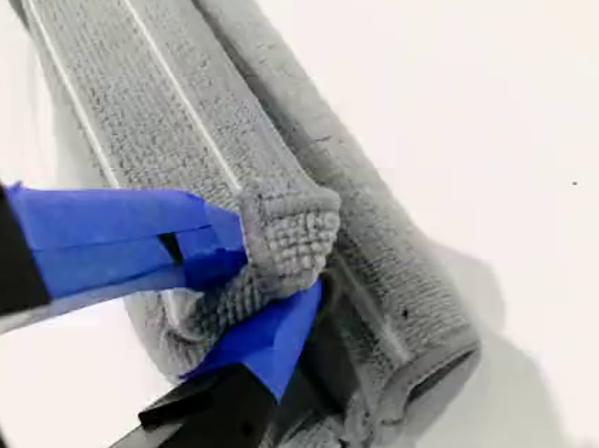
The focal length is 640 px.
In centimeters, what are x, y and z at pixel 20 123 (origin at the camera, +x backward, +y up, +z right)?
(-32.8, 5.0, -13.6)

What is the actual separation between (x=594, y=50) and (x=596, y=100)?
1.0 centimetres

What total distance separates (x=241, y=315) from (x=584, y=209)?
3.02 inches

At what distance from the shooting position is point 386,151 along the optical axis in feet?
0.563

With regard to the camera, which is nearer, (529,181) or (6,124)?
(529,181)

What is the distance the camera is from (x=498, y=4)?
14.4cm

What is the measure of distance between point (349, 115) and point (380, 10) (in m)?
0.029

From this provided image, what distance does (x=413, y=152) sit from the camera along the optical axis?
166 mm

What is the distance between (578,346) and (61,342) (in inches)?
9.21

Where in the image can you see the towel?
(165, 142)

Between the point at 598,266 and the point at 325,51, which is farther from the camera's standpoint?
the point at 325,51

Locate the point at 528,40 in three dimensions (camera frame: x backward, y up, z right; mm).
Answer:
(-140, 41, 51)

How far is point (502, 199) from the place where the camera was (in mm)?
149

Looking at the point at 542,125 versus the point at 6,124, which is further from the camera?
the point at 6,124

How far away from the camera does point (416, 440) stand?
177 mm

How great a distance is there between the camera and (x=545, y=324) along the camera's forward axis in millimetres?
145

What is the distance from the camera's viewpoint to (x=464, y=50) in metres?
0.152

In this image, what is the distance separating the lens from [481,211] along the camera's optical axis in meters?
0.153
